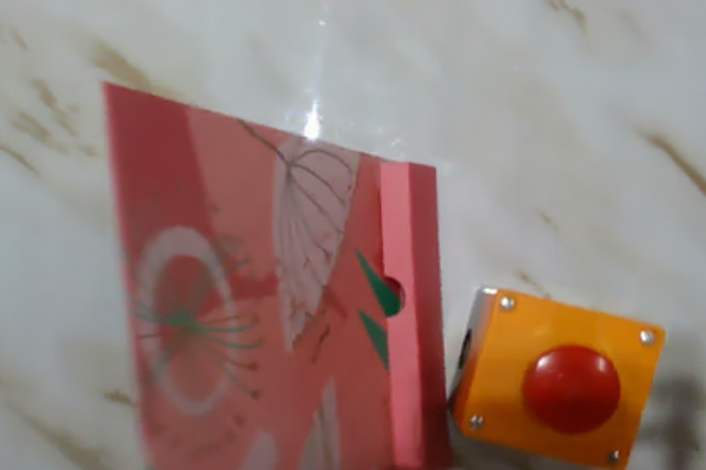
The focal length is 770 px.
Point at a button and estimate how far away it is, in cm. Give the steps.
Pixel: (570, 381)
Endpoints: (522, 389), (619, 389)
Size in the image = 619 - 522 = 97 px
Physical size ≈ 4.1 cm
Distance = focal length · physical size / size in the image = 770 · 4.1 / 97 = 32.5 cm
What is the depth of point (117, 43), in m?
0.42
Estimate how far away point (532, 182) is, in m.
0.41
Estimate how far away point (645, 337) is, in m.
0.36
